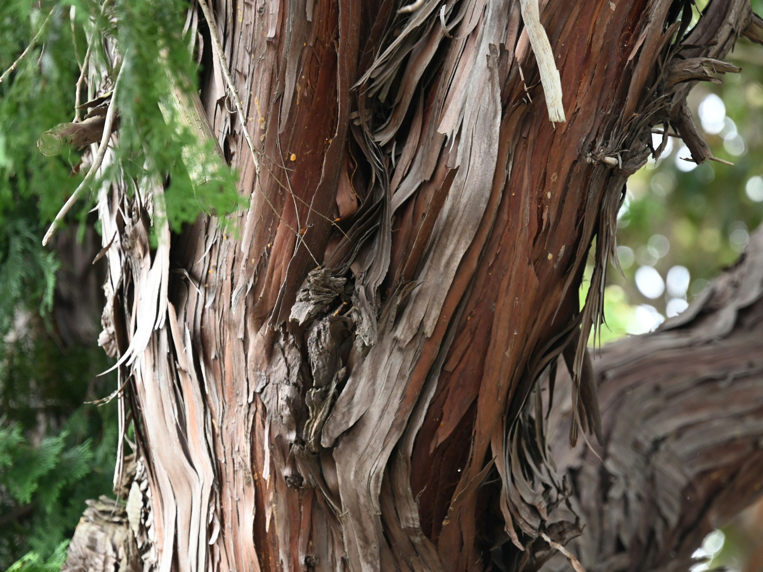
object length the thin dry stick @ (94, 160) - 176 millimeters.
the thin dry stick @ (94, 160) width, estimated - 7 millimeters.
